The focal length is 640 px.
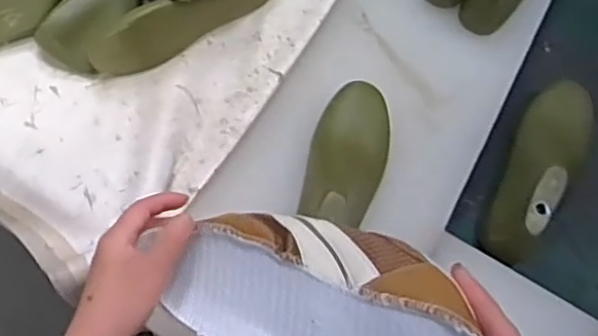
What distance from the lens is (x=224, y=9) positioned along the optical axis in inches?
28.35

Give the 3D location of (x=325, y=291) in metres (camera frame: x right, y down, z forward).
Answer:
(0.014, 0.080, 0.449)

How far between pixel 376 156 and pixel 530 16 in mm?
325

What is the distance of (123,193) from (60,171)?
76 millimetres

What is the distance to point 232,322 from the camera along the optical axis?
461mm

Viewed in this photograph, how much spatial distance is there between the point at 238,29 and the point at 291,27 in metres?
0.064

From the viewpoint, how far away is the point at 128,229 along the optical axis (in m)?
0.464

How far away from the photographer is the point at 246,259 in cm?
46.0

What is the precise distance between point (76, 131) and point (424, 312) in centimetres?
44.1

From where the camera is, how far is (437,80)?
31.12 inches

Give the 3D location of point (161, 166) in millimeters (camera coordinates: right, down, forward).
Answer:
(-151, -2, 684)

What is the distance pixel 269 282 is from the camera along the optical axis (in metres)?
0.458

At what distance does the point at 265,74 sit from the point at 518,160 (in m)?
0.308

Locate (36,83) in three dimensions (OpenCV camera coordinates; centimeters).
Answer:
(-30.8, -9.7, 70.5)

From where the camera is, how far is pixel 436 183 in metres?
0.750

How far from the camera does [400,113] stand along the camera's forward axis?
77.1cm

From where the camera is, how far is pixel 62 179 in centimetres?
67.0
